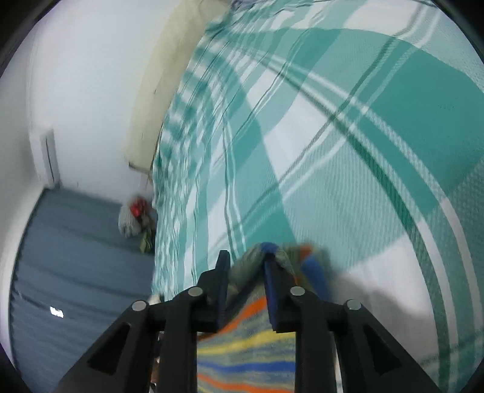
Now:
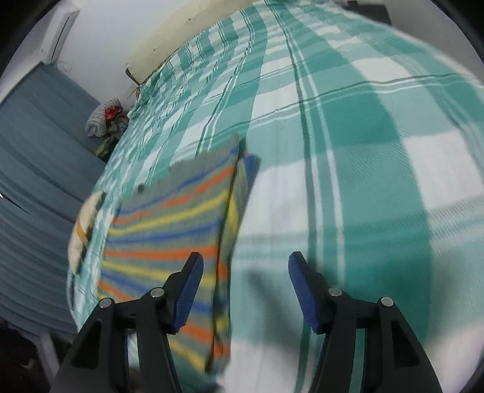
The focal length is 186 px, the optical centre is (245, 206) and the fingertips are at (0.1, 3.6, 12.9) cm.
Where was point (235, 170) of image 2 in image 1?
[299, 281]
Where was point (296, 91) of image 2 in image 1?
[313, 105]
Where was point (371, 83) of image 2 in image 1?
[400, 37]
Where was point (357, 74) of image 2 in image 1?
[371, 34]
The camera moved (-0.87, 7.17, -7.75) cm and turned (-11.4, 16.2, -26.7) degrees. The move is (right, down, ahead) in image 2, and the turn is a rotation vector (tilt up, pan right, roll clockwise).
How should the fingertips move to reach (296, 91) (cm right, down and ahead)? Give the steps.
Match in image 1: (313, 105)
Lens distortion: too large to triangulate
Depth ≈ 21.8 cm
Right of the camera ≈ 7.2 cm
Down from the camera ≈ -16.2 cm
Offset = (right, down, depth) - fingertips = (7.2, -16.2, 21.8) - (0.1, 3.6, 12.9) = (7.1, -19.8, 8.9) cm
Would closing now pinch that exact spot? no
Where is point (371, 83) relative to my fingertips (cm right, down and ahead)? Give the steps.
Match in image 1: (400, 37)
Lens distortion: too large to triangulate
Depth ≈ 14.4 cm
Right of the camera ≈ 14.8 cm
Down from the camera ≈ -14.4 cm
Offset = (right, down, depth) - fingertips = (14.8, -14.4, 14.4) - (0.1, 3.6, 12.9) = (14.7, -18.0, 1.5) cm
Would closing now pinch that exact spot? no
